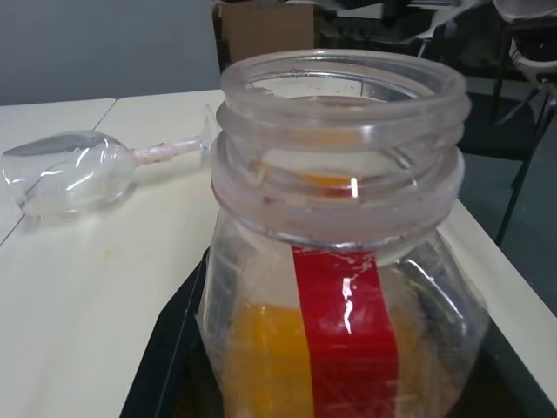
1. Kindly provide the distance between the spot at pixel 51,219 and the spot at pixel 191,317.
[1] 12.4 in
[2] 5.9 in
1
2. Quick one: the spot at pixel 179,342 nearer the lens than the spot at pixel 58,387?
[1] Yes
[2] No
1
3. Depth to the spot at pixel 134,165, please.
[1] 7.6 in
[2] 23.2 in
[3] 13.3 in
3
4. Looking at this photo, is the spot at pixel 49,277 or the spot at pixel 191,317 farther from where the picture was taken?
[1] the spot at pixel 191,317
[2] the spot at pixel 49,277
2
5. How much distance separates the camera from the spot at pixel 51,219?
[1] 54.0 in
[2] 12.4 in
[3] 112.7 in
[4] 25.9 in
2
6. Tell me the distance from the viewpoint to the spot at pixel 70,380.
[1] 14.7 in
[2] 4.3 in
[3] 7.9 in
3
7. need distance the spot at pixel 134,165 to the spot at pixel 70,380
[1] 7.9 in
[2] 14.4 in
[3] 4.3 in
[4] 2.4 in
1
